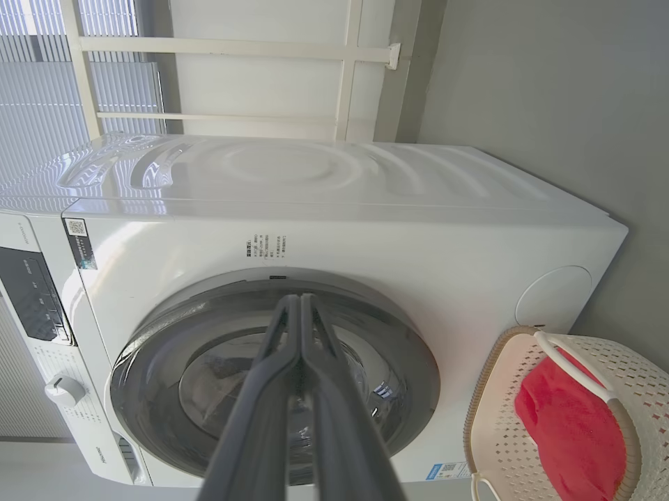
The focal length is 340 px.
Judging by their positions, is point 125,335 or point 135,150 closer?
point 125,335

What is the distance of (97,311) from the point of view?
38.7 cm

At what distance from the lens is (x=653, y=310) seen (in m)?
0.424

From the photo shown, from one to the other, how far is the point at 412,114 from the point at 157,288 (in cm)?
86.1

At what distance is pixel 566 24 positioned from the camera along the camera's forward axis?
549mm

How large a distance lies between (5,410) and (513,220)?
209.9 centimetres

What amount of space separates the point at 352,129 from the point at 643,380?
92.8 centimetres

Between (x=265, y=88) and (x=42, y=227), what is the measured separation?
0.774 m

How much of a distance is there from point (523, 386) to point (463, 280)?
20.0cm

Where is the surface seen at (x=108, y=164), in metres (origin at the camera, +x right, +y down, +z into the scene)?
(-0.323, -0.124, 0.449)

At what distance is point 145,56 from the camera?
2.762 ft

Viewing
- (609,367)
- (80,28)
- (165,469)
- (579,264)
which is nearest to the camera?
(609,367)

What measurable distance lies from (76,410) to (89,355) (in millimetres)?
143

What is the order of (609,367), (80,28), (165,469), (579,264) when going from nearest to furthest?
(609,367) → (579,264) → (165,469) → (80,28)

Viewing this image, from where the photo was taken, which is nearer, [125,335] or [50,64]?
[125,335]

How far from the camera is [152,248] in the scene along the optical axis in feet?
1.153

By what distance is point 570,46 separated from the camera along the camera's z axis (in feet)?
1.785

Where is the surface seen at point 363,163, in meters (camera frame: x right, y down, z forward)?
(0.042, -0.131, 0.524)

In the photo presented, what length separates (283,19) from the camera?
0.904 meters

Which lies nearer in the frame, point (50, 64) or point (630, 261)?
point (630, 261)

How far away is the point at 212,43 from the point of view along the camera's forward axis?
80.4 cm

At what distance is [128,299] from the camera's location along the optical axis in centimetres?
38.2

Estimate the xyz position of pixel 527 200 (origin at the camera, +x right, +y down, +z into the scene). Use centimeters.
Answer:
(23.9, -6.3, 45.7)
